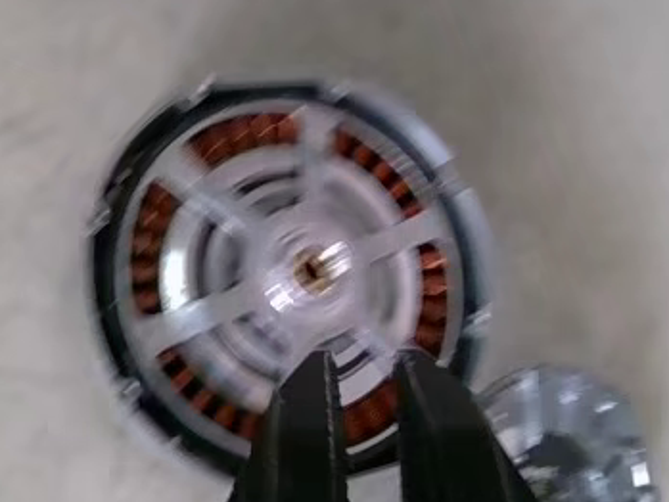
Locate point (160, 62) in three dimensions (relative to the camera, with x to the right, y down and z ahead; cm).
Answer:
(-4.0, -4.3, 17.2)

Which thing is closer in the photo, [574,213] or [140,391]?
[140,391]

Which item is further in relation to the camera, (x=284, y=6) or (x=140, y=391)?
(x=284, y=6)

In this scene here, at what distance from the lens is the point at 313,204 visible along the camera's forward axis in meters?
0.159

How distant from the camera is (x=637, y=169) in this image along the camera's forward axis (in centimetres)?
24.4

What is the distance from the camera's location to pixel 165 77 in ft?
0.562

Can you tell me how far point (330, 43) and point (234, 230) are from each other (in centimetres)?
6.8

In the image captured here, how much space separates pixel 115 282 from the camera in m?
0.145

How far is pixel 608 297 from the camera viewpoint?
0.226 metres

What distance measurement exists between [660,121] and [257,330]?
0.168 metres

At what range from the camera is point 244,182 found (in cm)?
15.7

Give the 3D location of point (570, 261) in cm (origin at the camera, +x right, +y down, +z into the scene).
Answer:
(6.7, 0.3, 22.2)

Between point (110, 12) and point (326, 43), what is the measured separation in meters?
0.055

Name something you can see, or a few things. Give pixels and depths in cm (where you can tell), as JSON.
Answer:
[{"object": "motor housing", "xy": [290, 271], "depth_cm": 15.5}, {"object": "lid", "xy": [566, 472]}]

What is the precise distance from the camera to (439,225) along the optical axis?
0.168m

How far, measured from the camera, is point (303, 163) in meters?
0.160

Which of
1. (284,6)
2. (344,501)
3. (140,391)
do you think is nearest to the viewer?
(344,501)

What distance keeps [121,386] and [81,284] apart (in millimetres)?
24
